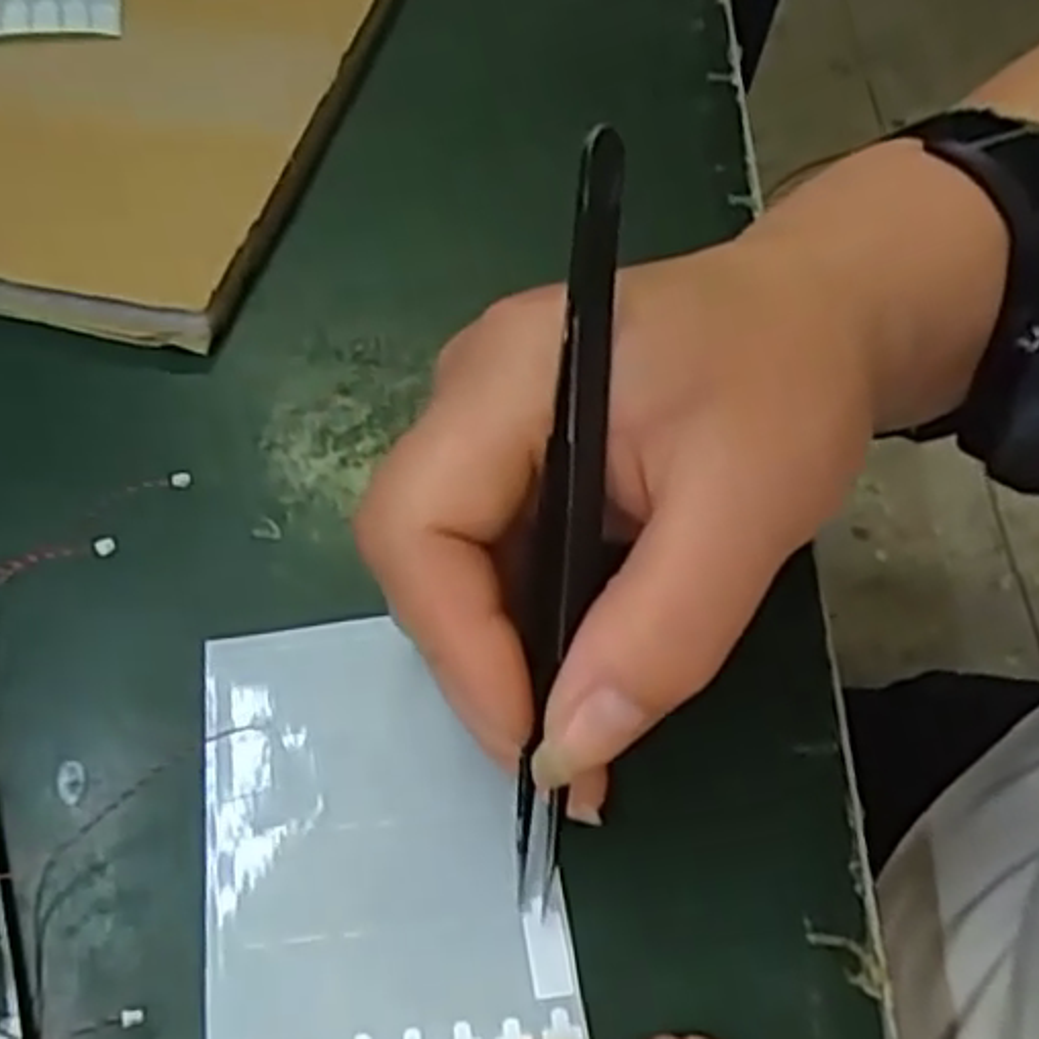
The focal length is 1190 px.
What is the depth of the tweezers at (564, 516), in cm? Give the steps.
Edges: (620, 137), (521, 905)
Real span parallel to the image plane ≈ 12.3 cm
Span in the image = √((620 − 521)² + (905 − 137)²) = 774 px
Depth = focal length × real span / span in the image = 1190 × 12.3 / 774 = 18.9 cm
